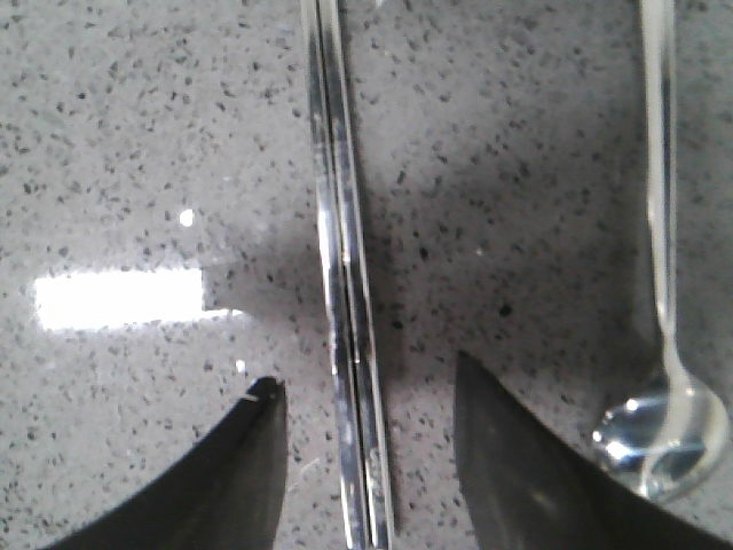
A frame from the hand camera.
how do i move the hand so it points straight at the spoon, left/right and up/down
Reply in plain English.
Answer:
78 millimeters right and 29 millimeters down in the end effector's frame.
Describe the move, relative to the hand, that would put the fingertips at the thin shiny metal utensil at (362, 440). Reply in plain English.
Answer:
3 millimeters left, 33 millimeters down and 34 millimeters forward, relative to the hand.
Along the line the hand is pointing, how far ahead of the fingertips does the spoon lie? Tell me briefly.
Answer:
Roughly 30 millimeters.
